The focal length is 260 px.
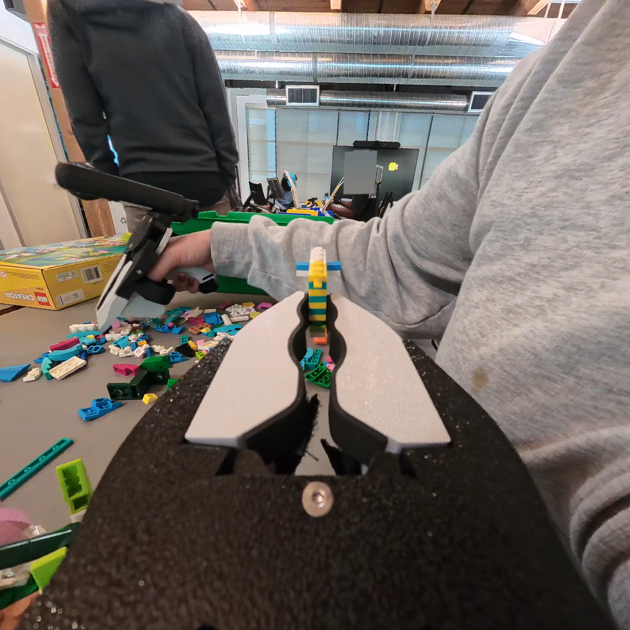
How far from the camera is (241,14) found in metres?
3.463

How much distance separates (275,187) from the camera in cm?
304.6

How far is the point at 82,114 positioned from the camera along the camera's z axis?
2.561ft

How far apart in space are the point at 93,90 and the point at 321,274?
1.124 m

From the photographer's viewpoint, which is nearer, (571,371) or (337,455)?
(571,371)

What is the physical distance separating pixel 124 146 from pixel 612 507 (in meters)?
1.189

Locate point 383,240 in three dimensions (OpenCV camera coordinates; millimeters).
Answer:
(92, -101, 357)

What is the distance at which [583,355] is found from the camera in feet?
0.437

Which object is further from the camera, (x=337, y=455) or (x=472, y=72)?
(x=472, y=72)

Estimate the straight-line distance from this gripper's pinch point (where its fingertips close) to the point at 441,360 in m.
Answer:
0.167

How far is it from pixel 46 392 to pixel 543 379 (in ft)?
1.223

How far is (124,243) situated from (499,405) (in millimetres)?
664

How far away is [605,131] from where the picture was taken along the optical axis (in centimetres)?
14.9

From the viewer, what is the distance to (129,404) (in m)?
0.222

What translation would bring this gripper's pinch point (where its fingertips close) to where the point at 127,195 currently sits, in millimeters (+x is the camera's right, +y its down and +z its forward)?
(-201, -119, 139)

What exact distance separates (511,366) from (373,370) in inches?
5.50

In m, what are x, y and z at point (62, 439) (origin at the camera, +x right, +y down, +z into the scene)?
(-0.176, 0.087, 0.185)

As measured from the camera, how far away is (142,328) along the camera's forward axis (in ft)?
1.110

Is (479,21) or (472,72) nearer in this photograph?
(479,21)

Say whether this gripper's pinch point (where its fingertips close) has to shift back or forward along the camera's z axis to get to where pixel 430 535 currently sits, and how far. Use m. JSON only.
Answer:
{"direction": "back", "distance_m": 0.099}

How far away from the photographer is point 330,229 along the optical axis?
37.0 cm

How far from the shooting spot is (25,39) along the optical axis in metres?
3.210

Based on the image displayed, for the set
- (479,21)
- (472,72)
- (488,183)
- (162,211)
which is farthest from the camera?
(472,72)

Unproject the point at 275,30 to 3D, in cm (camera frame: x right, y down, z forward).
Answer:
(-52.0, -377.8, 350.4)

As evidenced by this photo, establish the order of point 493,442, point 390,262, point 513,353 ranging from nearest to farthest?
point 493,442 → point 513,353 → point 390,262

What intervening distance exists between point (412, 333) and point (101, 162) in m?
1.047

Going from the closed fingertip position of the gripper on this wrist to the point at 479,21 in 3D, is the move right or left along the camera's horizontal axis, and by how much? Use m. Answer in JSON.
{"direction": "right", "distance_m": 2.015}
